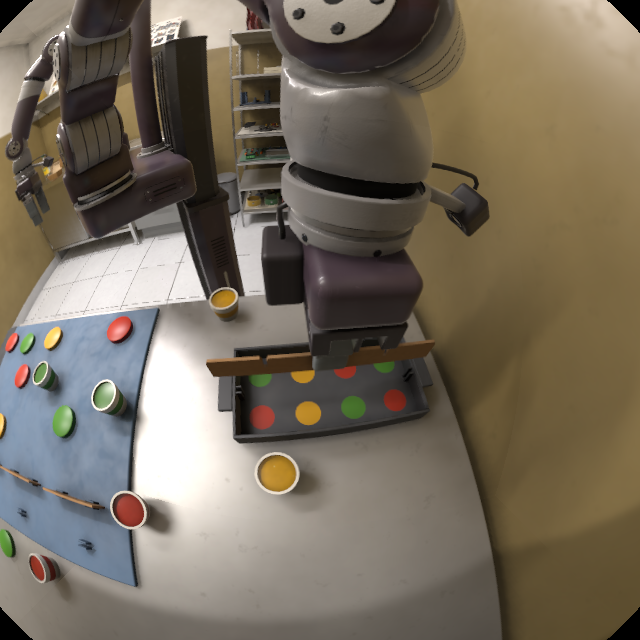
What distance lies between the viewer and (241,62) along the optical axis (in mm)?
1301

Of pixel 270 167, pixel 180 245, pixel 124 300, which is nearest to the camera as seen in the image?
pixel 124 300

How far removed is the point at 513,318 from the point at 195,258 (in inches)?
32.08

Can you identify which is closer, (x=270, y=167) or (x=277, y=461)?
(x=277, y=461)

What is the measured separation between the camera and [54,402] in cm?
24.2

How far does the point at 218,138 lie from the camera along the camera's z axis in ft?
5.987

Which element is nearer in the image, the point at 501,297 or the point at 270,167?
the point at 501,297

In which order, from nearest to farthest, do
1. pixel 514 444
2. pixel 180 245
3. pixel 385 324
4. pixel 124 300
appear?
pixel 385 324, pixel 514 444, pixel 124 300, pixel 180 245

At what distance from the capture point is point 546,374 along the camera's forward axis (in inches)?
6.66

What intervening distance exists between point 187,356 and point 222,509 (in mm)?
212

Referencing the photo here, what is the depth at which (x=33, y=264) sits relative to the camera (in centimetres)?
136.7

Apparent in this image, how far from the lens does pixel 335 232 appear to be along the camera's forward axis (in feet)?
0.326

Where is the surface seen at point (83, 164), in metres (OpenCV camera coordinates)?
(-0.356, -0.234, 0.221)

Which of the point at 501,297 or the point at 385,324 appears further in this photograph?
the point at 501,297

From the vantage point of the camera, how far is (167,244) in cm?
190.9

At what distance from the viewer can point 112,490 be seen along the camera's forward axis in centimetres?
19.4

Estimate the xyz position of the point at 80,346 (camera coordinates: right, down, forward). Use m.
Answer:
(-0.416, 0.046, 0.312)

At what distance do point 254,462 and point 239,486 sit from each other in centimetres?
3.4

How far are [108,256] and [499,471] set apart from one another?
2.823 meters

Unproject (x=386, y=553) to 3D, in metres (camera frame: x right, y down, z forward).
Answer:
(0.072, 0.253, 0.193)

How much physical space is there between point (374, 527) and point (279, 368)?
0.675 feet

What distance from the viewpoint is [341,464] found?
0.857ft

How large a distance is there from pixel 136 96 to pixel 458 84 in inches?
23.82
